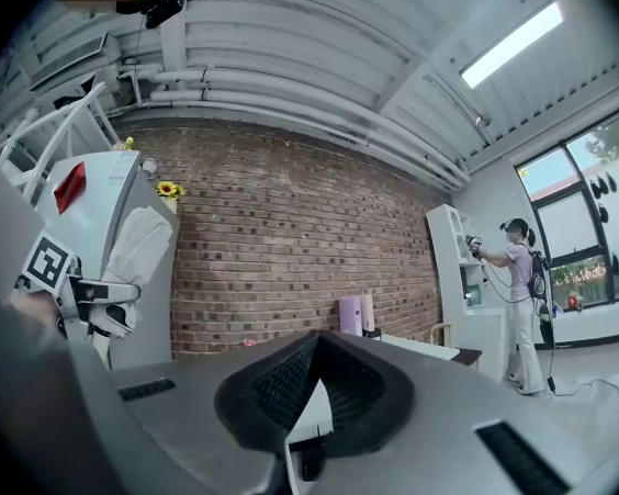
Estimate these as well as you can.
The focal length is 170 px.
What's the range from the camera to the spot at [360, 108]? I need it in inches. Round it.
45
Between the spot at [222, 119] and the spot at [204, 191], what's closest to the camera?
spot at [204, 191]
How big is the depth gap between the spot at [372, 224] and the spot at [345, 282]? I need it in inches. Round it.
9
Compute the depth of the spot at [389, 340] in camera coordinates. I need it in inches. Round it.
38
